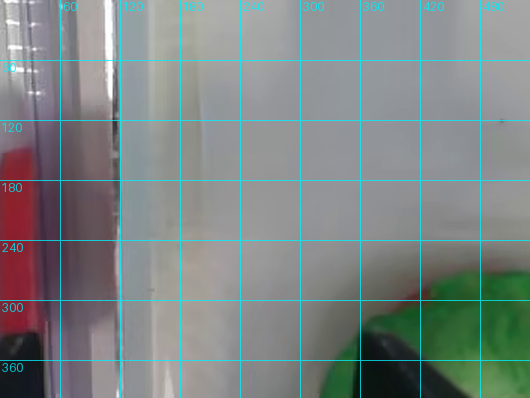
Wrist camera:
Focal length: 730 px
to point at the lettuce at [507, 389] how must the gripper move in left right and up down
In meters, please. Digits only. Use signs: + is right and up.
(0.103, -0.079)
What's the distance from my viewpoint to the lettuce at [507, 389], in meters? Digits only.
0.243
